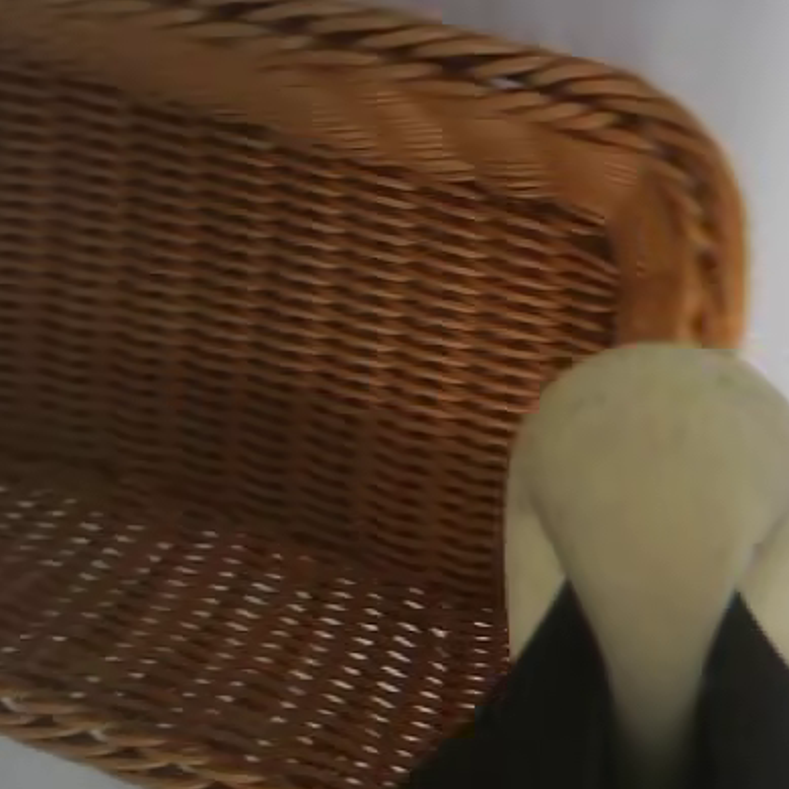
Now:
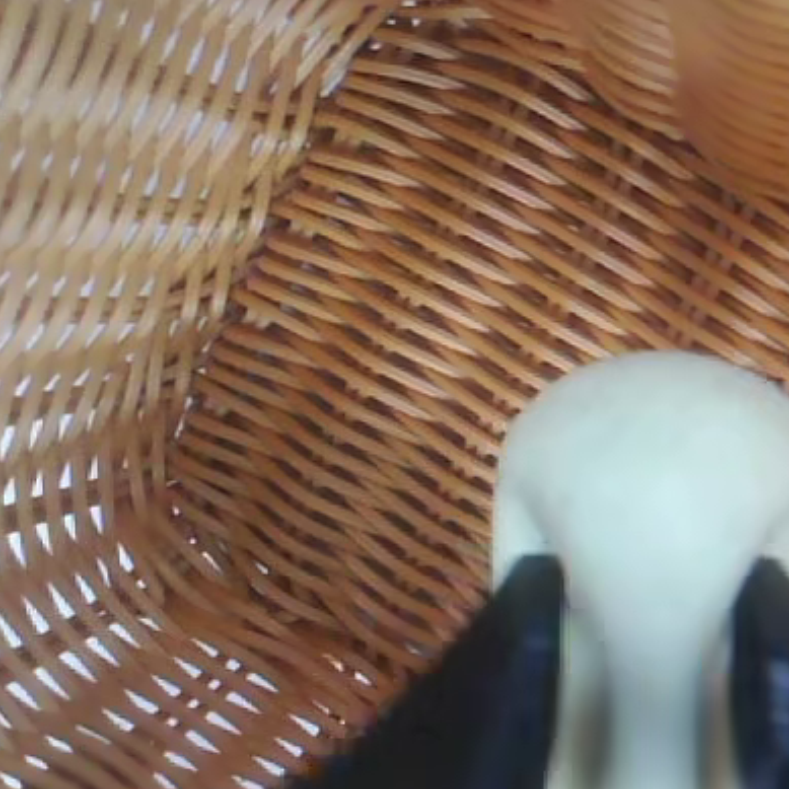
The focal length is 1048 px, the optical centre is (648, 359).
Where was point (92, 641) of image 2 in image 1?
out of view
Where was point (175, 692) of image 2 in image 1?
out of view
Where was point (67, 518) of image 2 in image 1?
out of view
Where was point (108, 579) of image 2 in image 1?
out of view
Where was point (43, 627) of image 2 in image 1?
out of view
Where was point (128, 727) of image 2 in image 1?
out of view
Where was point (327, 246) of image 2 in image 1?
out of view
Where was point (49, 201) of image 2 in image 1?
out of view
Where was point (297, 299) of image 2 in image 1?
out of view
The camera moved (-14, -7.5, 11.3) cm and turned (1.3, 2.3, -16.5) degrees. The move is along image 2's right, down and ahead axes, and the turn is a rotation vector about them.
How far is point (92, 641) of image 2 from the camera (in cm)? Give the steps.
Match in image 1: out of view, so can't triangulate
Depth ≈ 18.9 cm
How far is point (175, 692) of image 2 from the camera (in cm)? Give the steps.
Match in image 1: out of view, so can't triangulate
Depth ≈ 18.9 cm
